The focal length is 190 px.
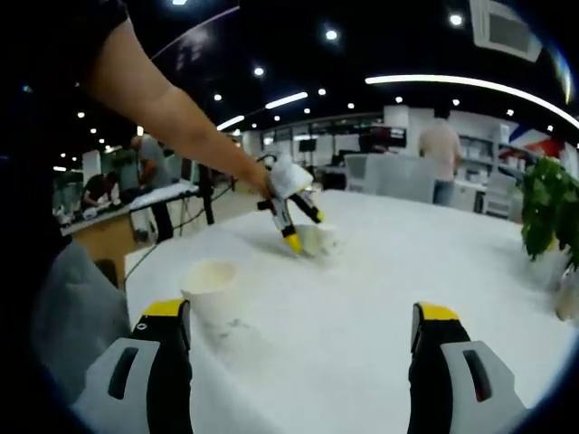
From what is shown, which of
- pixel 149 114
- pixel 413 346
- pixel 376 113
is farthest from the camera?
pixel 376 113

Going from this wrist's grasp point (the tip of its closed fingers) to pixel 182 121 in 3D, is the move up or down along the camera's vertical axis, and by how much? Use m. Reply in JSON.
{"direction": "up", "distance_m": 0.217}

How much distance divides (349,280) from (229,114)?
6.138 metres

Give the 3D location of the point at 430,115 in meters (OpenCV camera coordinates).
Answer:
(3.432, -2.735, 3.565)

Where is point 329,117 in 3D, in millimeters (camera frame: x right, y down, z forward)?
(967, -3165, 5297)

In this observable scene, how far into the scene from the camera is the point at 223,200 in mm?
4916

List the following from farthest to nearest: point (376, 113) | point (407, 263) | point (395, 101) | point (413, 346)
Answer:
point (376, 113) > point (395, 101) > point (407, 263) > point (413, 346)

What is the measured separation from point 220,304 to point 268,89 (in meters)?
4.864

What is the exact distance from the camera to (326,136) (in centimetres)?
561.5

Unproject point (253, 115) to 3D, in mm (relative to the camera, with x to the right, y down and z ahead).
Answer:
(-1421, -3328, 5327)

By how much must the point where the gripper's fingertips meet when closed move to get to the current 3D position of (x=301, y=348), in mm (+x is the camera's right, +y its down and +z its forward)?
(-7, 108, 77)

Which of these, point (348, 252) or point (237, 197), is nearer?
point (348, 252)

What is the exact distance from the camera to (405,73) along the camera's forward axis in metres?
2.435

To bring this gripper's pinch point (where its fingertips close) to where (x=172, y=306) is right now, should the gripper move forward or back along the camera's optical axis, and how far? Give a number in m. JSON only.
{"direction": "back", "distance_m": 0.046}

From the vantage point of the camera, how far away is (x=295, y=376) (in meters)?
0.164

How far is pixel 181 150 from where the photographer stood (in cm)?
27.9

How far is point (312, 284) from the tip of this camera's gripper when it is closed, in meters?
0.220

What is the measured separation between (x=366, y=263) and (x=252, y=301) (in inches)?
9.88

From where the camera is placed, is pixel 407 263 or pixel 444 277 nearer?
pixel 444 277

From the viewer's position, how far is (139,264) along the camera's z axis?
0.384m

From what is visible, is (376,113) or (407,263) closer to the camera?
(407,263)

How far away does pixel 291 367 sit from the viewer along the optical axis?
176 millimetres

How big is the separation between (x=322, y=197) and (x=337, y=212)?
12.18 inches

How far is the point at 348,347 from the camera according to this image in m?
0.199

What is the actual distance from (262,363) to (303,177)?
322 millimetres

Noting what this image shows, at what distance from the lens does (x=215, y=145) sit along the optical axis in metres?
0.311

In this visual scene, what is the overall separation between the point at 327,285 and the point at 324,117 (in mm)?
6022
